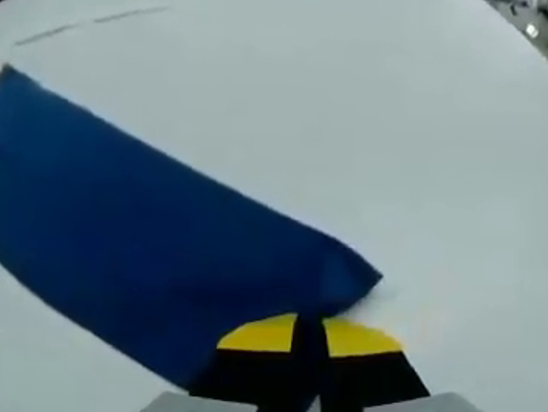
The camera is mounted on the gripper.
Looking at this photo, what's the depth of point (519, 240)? 0.130m
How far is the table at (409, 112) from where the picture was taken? 0.190m
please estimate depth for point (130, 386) 0.108m
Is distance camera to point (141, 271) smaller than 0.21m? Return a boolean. true
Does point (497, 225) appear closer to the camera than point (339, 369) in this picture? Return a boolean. false
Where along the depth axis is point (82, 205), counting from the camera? 0.155m
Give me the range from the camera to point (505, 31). 0.273m
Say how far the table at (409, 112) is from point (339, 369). 0.166m
